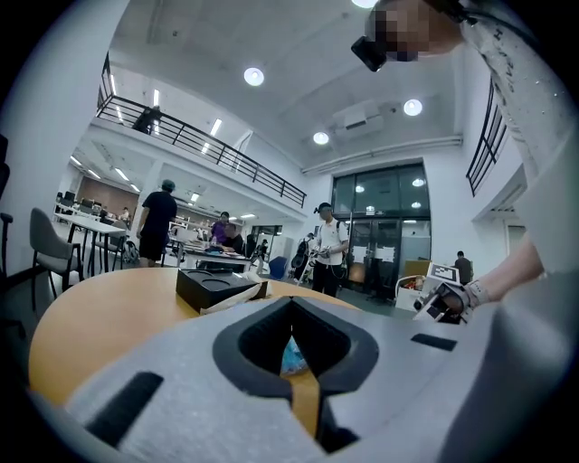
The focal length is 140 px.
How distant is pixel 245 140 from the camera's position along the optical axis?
393.8cm

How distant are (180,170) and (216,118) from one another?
2218 millimetres

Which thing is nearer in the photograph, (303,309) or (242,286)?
(303,309)

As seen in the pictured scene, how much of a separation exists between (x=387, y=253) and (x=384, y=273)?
0.59m

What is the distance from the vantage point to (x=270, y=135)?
13.231ft

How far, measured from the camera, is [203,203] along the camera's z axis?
422.5 centimetres

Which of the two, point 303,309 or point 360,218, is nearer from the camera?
point 303,309

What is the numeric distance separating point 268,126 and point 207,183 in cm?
261.1

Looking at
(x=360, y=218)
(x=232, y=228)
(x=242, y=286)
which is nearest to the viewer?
(x=242, y=286)

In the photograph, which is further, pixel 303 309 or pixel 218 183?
pixel 218 183

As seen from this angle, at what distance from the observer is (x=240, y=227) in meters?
6.21

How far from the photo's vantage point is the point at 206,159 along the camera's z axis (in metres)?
2.77

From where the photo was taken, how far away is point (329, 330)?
0.06 metres

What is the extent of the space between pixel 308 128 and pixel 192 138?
11.042ft

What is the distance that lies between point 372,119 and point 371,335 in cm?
481.7

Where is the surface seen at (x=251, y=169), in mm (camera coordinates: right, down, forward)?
(-1202, -1923, 3954)

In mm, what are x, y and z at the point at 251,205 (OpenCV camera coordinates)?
(-1298, -839, 4343)

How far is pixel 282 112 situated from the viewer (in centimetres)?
322.6

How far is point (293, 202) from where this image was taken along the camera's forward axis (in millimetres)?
5136

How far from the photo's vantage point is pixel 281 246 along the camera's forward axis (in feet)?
16.47

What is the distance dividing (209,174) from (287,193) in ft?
8.62

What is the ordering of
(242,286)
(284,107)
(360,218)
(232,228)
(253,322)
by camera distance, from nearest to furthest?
1. (253,322)
2. (242,286)
3. (232,228)
4. (284,107)
5. (360,218)

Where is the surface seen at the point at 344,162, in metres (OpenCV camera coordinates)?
(1.951, -2.517, 4.488)
